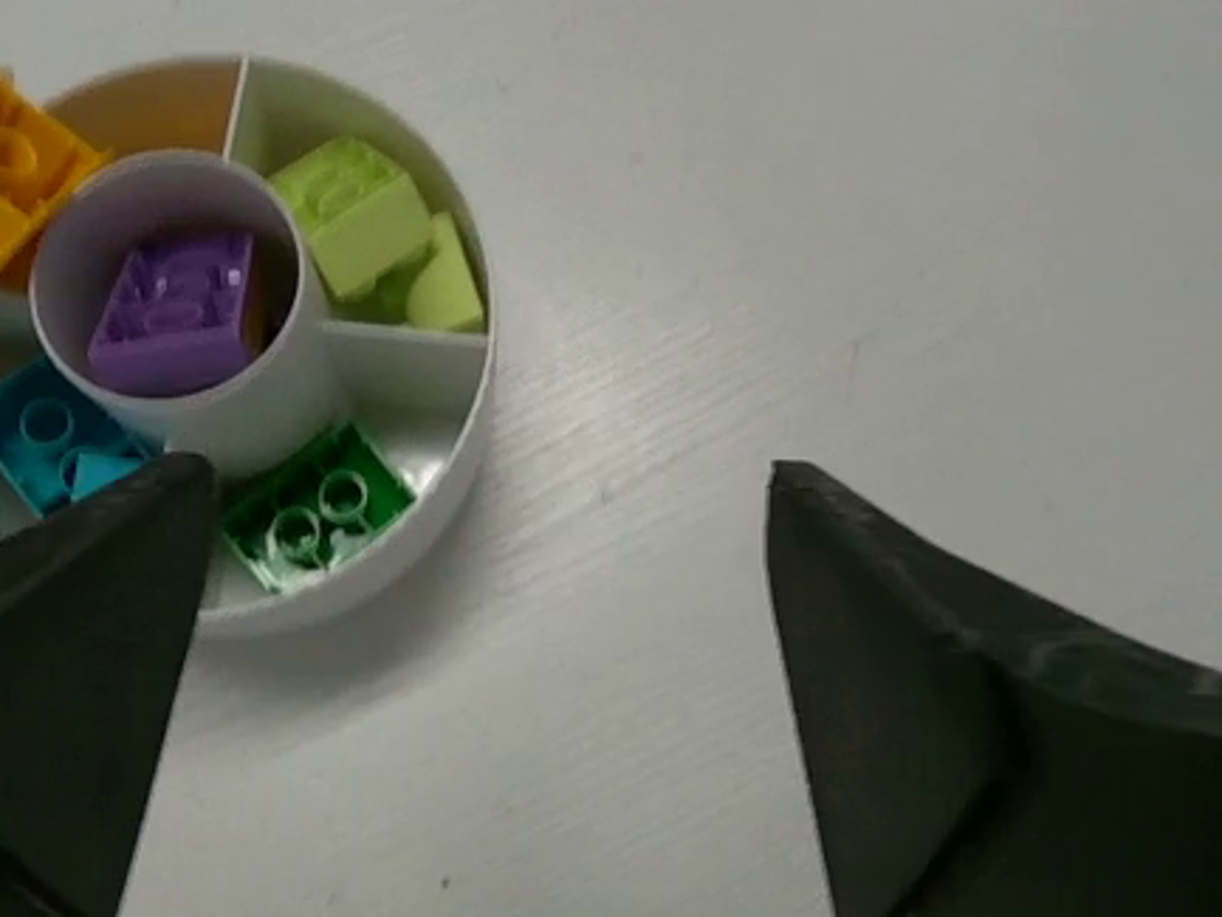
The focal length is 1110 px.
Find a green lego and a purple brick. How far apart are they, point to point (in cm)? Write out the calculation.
Green lego: pixel (334, 498), depth: about 30.6 cm
Purple brick: pixel (179, 323), depth: about 24.6 cm
Offset in the image plane: about 5.2 cm
Depth offset = 30.6 - 24.6 = 6.0 cm
Distance = sqrt(offset in the image plane^2 + depth offset^2) = sqrt(5.2^2 + 6.0^2) = 7.9 cm
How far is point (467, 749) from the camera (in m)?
0.327
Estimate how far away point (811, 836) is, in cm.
32.1
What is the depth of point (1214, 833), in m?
0.053
